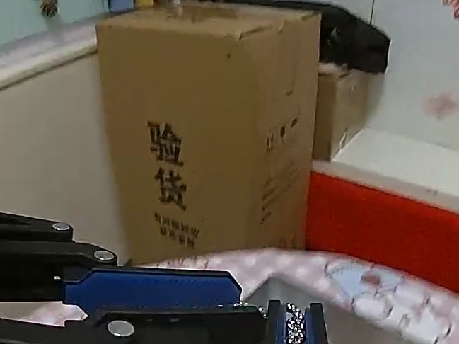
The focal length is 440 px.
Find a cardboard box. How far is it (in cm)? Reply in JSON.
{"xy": [208, 88], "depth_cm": 82.9}
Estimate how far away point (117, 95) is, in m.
0.97
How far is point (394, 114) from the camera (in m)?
1.42
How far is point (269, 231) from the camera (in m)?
1.08
